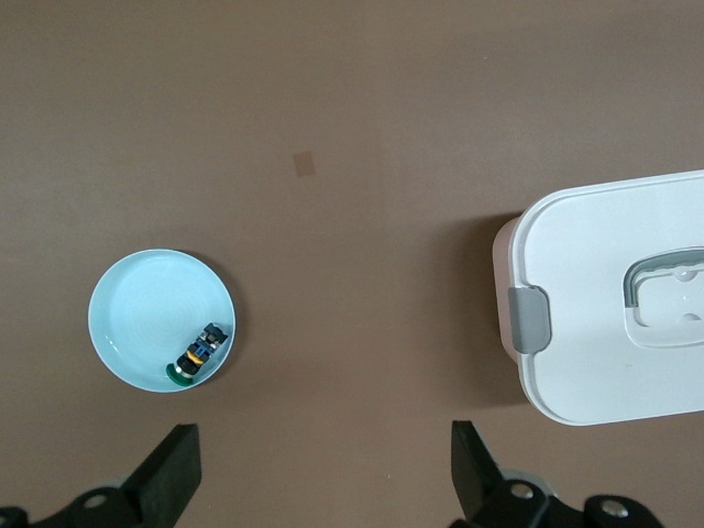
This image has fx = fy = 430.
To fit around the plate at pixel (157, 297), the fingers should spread 185 millimetres.
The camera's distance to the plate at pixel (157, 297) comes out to 554 millimetres.
